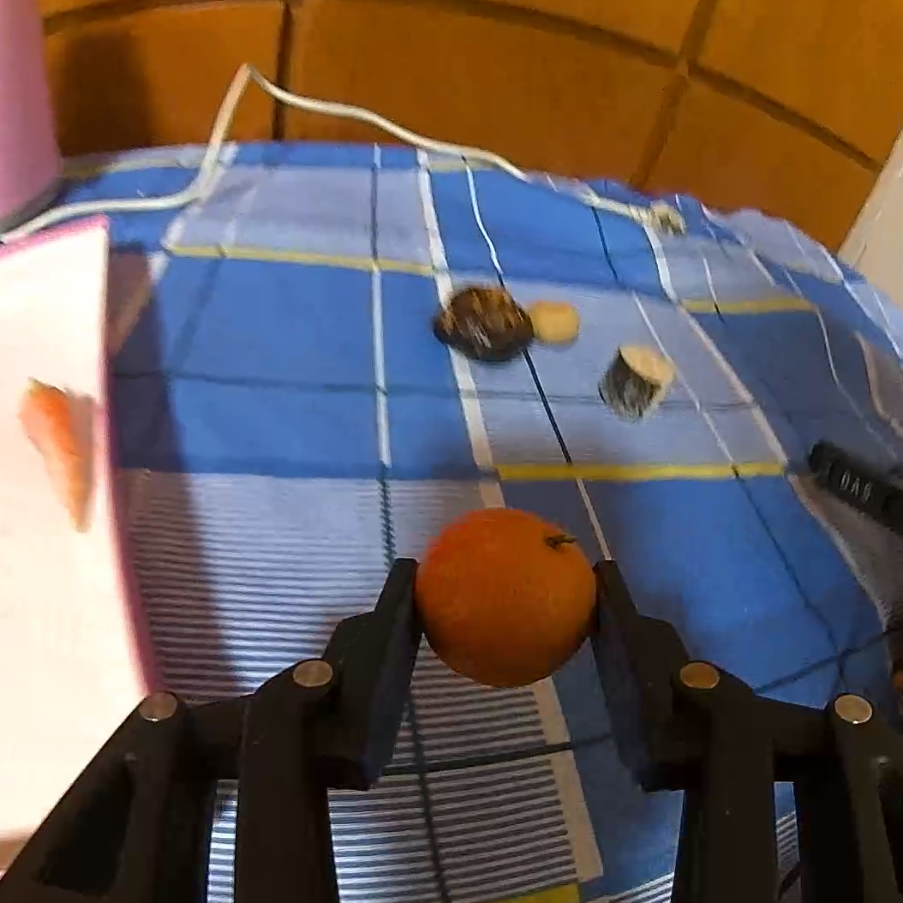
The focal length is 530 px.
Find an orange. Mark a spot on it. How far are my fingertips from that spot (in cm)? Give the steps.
Where the fingertips would meet: at (501, 571), depth ≈ 13.1 cm
Orange: at (505, 585), depth ≈ 9.5 cm
Forward = object depth - fingertip depth = 9.5 - 13.1 = -3.6 cm
Right of the fingertips ≈ 0.1 cm
Down from the fingertips ≈ -0.7 cm
Straight-line distance = √(forward² + right² + down²) = √((-3.6)² + 0.1² + (-0.7)²) = 3.7 cm
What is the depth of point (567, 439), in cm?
23.6
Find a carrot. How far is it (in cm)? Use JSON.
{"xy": [71, 473], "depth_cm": 13.9}
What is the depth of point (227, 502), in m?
0.167
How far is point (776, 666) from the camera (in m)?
0.171
